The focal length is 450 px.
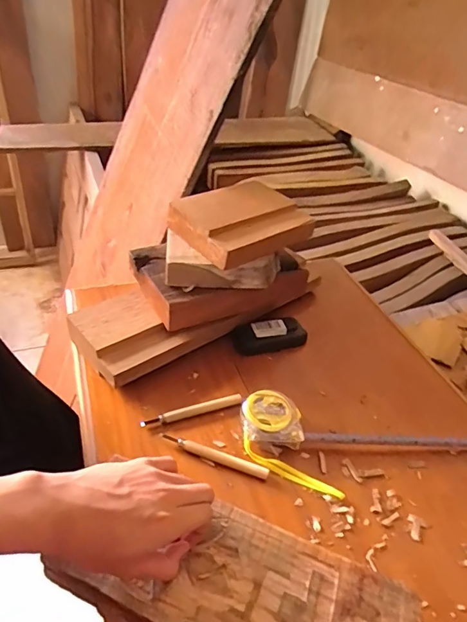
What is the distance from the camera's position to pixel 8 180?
70.01 inches

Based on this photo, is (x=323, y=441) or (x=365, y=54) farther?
(x=365, y=54)

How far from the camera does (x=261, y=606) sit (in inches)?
14.30

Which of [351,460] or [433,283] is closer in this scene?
[351,460]

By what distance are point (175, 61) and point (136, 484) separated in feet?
2.426

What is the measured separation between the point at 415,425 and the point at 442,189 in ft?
3.604

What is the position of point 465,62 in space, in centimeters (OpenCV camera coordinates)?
(65.5, -70.4, 126.1)

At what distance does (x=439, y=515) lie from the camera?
483mm

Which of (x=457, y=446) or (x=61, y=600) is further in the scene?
(x=61, y=600)

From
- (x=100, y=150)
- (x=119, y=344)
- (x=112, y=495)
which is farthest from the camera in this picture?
(x=100, y=150)

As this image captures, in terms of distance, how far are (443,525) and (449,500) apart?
0.033 metres

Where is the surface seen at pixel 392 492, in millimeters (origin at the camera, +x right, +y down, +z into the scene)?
(176, 202, 497)

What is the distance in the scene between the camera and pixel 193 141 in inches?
26.79

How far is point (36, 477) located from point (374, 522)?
13.33 inches

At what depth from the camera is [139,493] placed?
35.8cm

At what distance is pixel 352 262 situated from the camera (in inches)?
45.28

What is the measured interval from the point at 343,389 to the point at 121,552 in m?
0.373

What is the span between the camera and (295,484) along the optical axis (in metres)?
0.494

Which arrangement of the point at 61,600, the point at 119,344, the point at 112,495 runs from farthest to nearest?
the point at 61,600 → the point at 119,344 → the point at 112,495

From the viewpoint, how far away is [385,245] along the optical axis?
1.190 metres

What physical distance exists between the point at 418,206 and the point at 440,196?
0.110 m

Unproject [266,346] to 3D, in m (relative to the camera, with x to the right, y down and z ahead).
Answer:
(0.048, 0.051, 0.649)

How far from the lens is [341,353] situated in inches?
26.66
